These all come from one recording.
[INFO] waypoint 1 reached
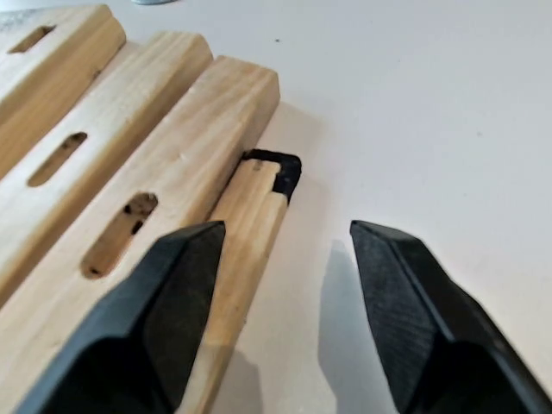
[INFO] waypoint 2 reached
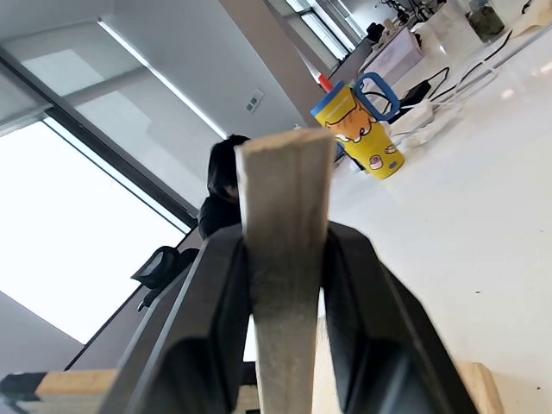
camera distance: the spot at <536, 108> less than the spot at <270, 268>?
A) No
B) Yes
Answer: A)
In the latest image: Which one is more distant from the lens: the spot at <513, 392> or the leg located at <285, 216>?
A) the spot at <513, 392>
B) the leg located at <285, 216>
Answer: A)
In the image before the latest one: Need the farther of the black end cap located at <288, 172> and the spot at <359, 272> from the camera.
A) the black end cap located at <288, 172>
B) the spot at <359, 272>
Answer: A)
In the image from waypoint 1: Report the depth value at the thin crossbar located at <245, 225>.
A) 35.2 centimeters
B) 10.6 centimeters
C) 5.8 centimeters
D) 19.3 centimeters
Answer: B)
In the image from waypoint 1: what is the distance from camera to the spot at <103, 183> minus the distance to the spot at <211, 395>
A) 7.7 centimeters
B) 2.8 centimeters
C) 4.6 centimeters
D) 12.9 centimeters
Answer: B)
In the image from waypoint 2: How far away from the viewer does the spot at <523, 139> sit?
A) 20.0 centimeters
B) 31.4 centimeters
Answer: B)
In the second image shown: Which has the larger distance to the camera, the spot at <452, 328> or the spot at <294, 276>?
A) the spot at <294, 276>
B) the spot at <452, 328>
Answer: B)
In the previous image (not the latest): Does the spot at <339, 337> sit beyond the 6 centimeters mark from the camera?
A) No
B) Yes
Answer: B)
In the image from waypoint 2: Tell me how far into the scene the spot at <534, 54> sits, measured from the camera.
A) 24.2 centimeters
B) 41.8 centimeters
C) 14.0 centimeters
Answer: B)
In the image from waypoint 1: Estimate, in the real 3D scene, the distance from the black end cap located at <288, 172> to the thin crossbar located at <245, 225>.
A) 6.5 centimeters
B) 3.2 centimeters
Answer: B)
